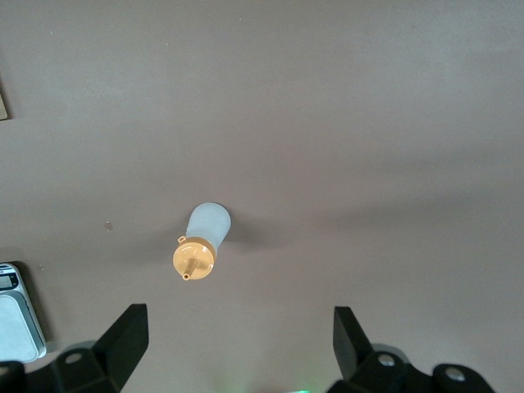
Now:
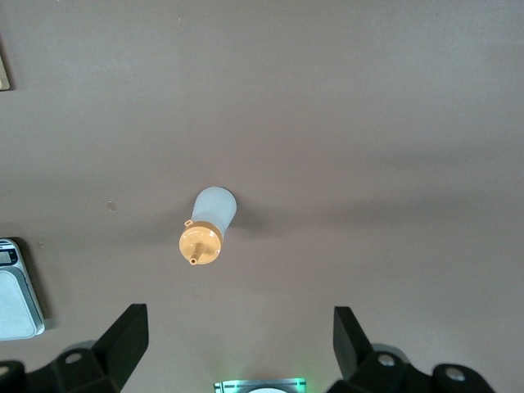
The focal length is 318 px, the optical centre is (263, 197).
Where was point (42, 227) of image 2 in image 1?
[41, 250]
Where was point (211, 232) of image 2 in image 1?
[204, 248]
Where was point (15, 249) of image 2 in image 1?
[15, 273]
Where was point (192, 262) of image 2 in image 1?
[185, 277]
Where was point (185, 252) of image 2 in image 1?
[179, 268]
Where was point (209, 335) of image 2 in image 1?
[210, 350]
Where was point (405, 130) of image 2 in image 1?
[391, 138]
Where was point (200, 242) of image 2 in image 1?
[193, 258]
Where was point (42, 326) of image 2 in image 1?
[44, 349]
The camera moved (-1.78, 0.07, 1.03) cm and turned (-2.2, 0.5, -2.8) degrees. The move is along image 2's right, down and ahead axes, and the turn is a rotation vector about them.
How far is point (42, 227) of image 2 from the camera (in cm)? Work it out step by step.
In image 1: (41, 250)
Lens distortion: small
Without the rotation = (41, 250) rotated by (2.2, -0.5, 2.8) degrees = (36, 227)
Parallax in x = 36 - 42 = -6 px, too small to triangulate
Depth by eye ≈ 56.9 cm
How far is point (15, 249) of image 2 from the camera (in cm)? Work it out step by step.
In image 1: (15, 273)
Lens distortion: small
Without the rotation = (15, 273) rotated by (2.2, -0.5, 2.8) degrees = (9, 248)
Parallax in x = 9 - 15 = -6 px, too small to triangulate
Depth by eye ≈ 55.9 cm
